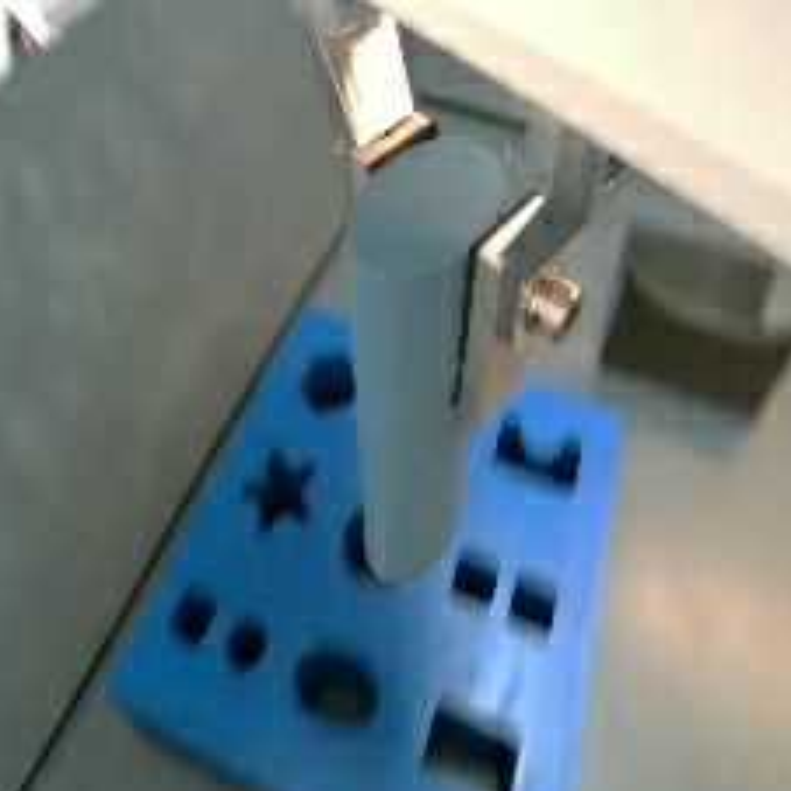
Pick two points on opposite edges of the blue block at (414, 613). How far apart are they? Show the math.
Real span ≈ 22.6 cm
Edge pixels: (183, 535), (584, 671)
Apparent span = √((584 − 183)² + (671 − 535)²) = 423 px
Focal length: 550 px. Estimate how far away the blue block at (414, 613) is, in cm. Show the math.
Depth = focal length × real span / apparent span = 550 × 22.6 / 423 = 29.4 cm
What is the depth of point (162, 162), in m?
0.391
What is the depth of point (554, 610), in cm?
29.6
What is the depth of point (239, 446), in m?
0.342
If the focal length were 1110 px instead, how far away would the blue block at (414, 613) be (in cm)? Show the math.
Depth = focal length × real span / apparent span = 1110 × 22.6 / 423 = 59.3 cm
